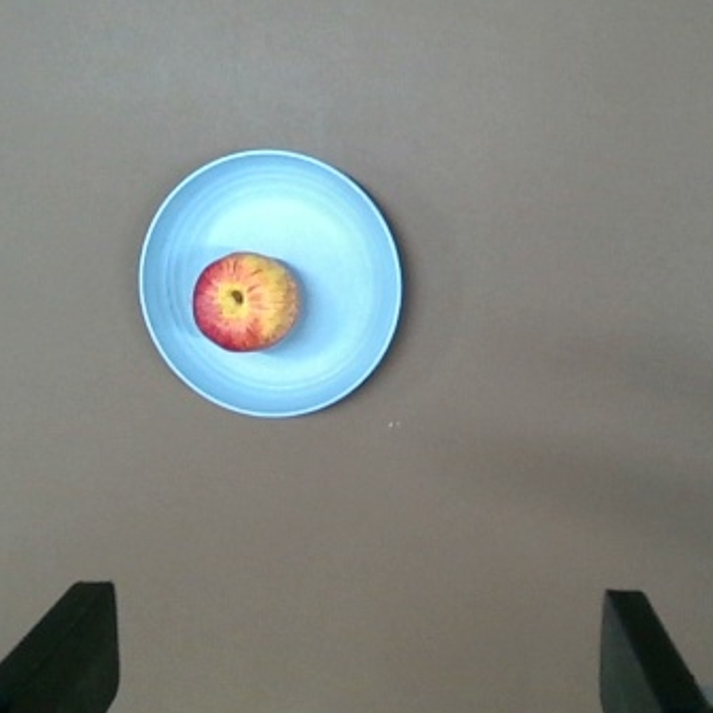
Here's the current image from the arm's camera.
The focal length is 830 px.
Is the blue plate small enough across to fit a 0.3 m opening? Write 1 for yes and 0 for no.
1
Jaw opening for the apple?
0.07 m
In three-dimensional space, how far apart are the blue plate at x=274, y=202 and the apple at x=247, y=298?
0.09 m
